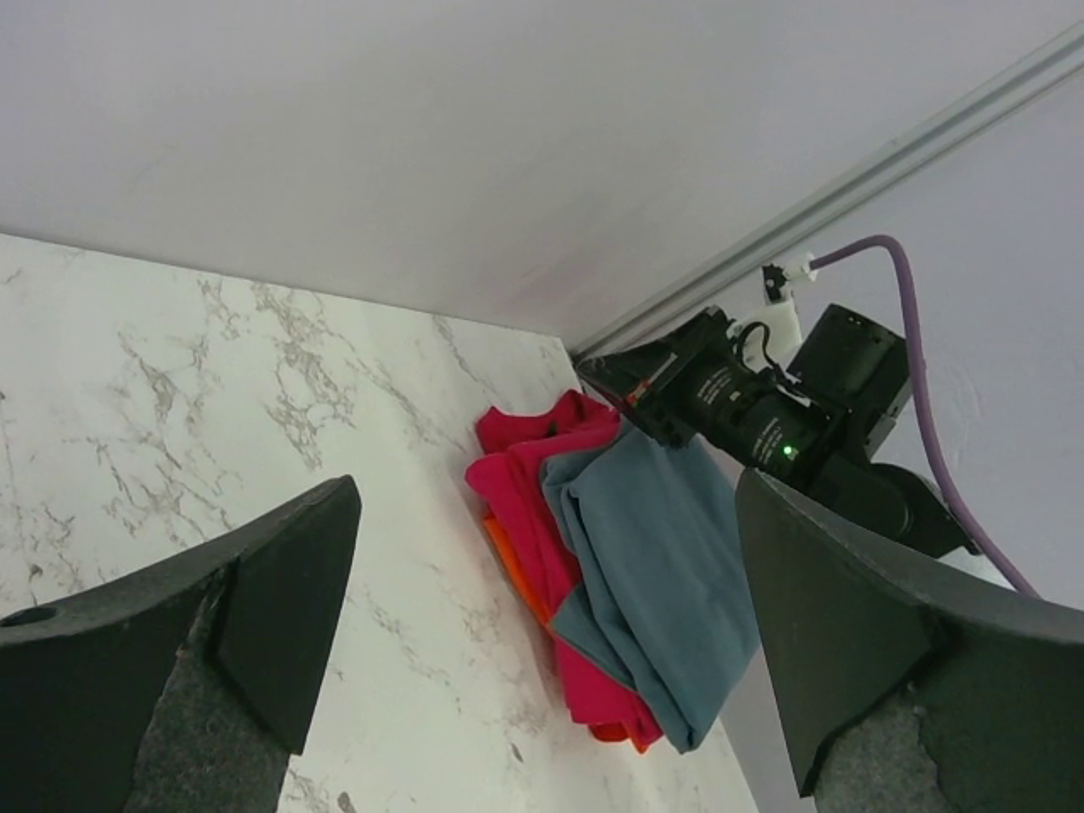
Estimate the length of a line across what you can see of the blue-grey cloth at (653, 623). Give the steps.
True size ≈ 22.2 cm
Opposite edges: (621, 435), (675, 745)
Size in pixels = √((675 - 621)² + (745 - 435)²) = 315 px
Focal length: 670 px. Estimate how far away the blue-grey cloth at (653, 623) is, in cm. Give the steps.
Distance = focal length × true size / size in pixels = 670 × 22.2 / 315 = 47.2 cm
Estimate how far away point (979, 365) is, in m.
0.589
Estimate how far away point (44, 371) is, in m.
0.314
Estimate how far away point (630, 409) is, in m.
0.481
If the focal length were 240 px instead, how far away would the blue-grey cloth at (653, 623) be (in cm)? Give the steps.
Distance = focal length × true size / size in pixels = 240 × 22.2 / 315 = 16.9 cm
